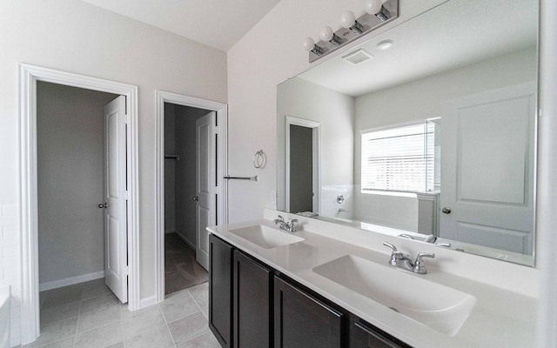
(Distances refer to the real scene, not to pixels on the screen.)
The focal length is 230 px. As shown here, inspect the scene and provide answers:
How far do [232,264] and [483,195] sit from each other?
1425mm

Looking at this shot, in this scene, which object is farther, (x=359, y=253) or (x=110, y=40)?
(x=110, y=40)

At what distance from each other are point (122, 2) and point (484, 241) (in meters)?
3.15

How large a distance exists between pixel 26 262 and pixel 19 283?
0.16 m

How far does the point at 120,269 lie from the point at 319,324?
2.35m

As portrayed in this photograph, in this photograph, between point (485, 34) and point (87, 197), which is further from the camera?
point (87, 197)

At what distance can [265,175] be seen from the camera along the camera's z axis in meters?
2.32

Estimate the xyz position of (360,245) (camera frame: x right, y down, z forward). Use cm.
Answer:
(51, 45, 144)

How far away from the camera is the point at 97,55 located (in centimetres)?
213

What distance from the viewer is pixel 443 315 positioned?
0.90 meters

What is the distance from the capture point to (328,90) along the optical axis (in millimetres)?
1722

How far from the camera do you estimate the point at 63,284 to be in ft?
9.07

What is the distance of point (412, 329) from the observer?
0.71 metres

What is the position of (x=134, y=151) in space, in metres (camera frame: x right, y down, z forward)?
(-1.43, -0.22, 2.29)

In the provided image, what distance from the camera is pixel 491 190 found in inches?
40.1

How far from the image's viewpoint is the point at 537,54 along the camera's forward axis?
90 cm

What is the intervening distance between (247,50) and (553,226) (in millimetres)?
2744

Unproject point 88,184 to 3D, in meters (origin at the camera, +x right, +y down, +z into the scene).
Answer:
(-2.43, 0.13, 2.96)

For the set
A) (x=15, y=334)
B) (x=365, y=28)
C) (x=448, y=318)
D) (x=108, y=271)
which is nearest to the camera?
(x=448, y=318)

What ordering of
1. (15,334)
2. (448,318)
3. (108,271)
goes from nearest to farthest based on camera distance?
(448,318), (15,334), (108,271)

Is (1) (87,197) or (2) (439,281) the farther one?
(1) (87,197)

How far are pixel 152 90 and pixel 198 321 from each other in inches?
91.5

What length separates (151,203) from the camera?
7.89 ft
